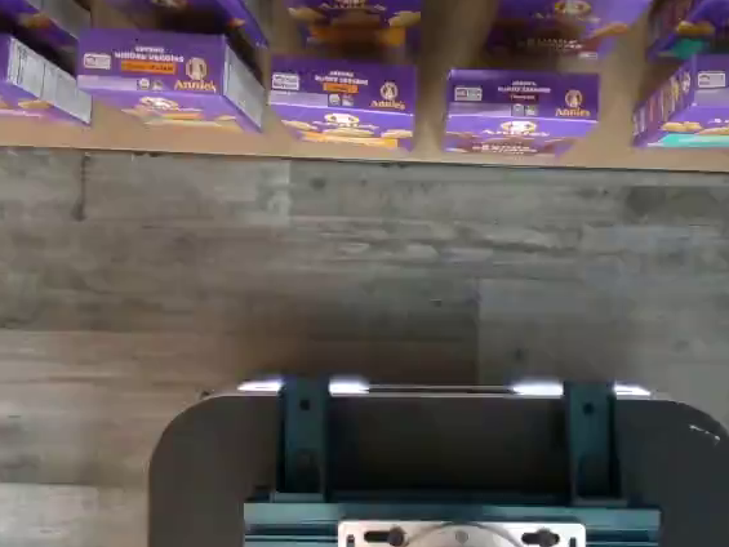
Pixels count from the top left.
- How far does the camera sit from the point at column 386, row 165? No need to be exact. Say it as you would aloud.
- One thousand millimetres
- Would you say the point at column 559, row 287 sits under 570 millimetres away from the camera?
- No
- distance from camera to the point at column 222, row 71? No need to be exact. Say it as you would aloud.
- Seven hundred thirty-five millimetres
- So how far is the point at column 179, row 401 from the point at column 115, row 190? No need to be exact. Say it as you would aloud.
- Two hundred eighty-six millimetres
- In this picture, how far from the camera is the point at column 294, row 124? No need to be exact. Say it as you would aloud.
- Eight hundred sixteen millimetres
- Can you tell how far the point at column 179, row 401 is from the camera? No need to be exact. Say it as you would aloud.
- One thousand twenty-one millimetres
